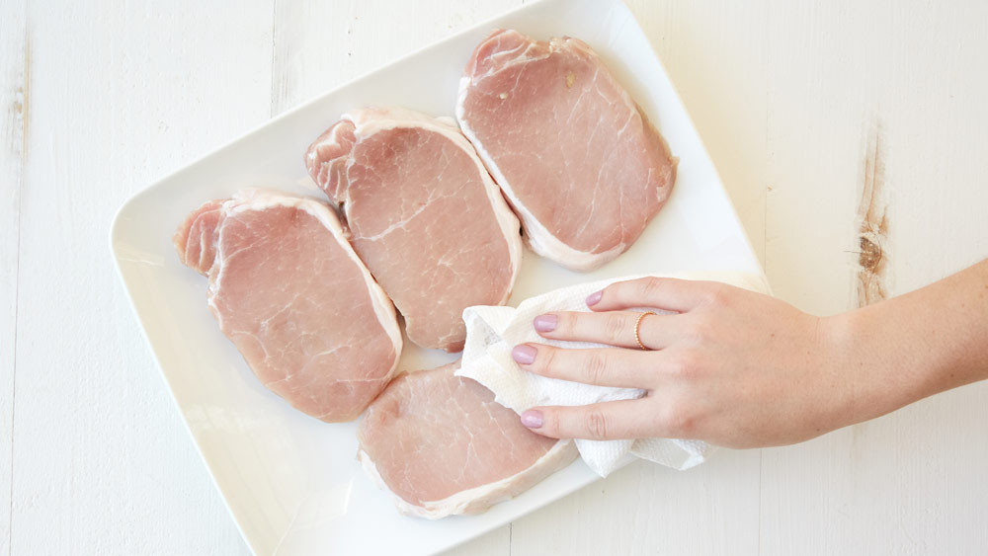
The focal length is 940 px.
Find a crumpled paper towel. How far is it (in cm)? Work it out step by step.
Pixel: (566, 393)
Edge pixels: (468, 337), (711, 446)
Size in the image = sqrt((711 - 468)^2 + (446 - 337)^2) = 266 px
Actual size ≈ 14.3 cm
Depth = focal length * actual size / size in the image = 940 * 14.3 / 266 = 50.5 cm
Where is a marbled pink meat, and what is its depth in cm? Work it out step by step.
Pixel: (420, 216)
Edge pixels: (353, 112), (475, 303)
Size in the image = sqrt((475 - 353)^2 + (303 - 112)^2) = 227 px
Actual size ≈ 12.6 cm
Depth = focal length * actual size / size in the image = 940 * 12.6 / 227 = 52.2 cm
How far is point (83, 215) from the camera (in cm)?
54.8
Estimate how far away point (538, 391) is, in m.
0.505
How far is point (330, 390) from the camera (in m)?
0.519
